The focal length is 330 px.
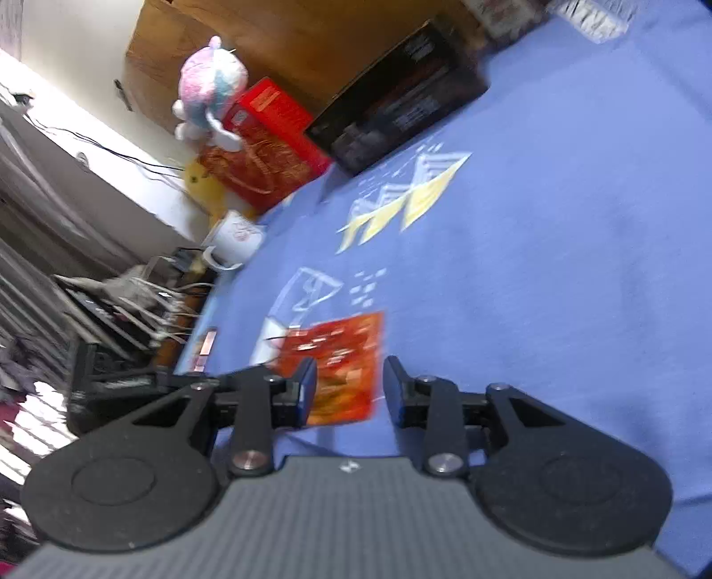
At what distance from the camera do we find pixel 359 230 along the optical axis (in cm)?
28.3

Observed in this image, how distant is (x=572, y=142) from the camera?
137 mm

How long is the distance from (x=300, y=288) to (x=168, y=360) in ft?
2.003

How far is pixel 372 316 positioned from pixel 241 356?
0.205 meters

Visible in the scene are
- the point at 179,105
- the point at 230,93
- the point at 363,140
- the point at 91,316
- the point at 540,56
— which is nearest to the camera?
the point at 540,56

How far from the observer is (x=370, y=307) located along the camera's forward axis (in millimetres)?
210

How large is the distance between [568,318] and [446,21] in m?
0.331

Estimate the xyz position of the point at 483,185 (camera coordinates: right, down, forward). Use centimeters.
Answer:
(8.2, -6.1, 18.3)

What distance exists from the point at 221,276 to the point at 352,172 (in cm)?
44.7

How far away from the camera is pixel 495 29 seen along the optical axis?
0.886 ft

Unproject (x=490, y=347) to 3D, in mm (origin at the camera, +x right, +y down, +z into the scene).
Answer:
(59, 25, 127)

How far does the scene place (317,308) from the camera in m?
0.265

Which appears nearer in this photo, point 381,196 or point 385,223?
point 385,223

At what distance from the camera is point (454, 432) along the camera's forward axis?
0.066 meters

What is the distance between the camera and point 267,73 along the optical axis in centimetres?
51.1

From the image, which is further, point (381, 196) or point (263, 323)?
point (263, 323)

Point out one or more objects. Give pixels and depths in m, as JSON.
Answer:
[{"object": "blue cloth", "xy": [556, 267], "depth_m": 0.118}]

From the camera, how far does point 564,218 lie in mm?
125
